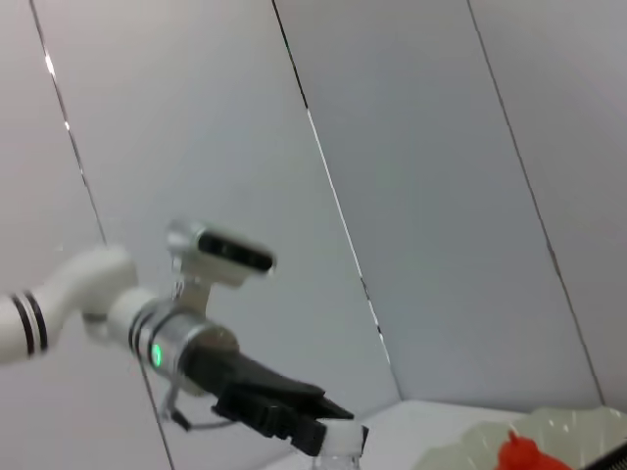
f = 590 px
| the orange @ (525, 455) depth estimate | 489 millimetres |
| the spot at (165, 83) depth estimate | 984 millimetres |
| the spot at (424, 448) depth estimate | 784 millimetres |
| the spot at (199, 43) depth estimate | 1020 millimetres |
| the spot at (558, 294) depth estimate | 734 millimetres |
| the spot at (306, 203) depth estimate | 1057 millimetres |
